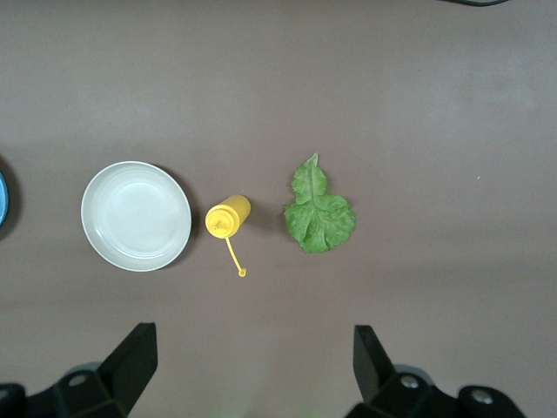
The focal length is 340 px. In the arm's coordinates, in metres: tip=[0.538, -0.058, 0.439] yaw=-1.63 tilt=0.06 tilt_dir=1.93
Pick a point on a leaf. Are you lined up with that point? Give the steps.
Leaf: at (319, 219)
Spot straight below the gripper: (285, 210)
Gap right in the picture ≈ 0.058 m
Gap up in the picture ≈ -0.017 m
Picture right, in the arm's axes = (cos(yaw), sin(yaw)) = (cos(-1.63), sin(-1.63)) = (-0.059, -0.998)
Picture up, in the arm's axes = (-sin(yaw), cos(yaw)) = (0.998, -0.059)
Move = gap right · picture right + gap up · picture up = 0.058 · (-0.059, -0.998) + (-0.017) · (0.998, -0.059) = (-0.020, -0.057) m
Target = tip + move = (0.538, -0.058) + (-0.020, -0.057) = (0.518, -0.115) m
Length of the move = √((-0.020)² + (-0.057)²) = 0.060 m
Lined up (within 0.02 m)? 0.060 ≥ 0.02, so no
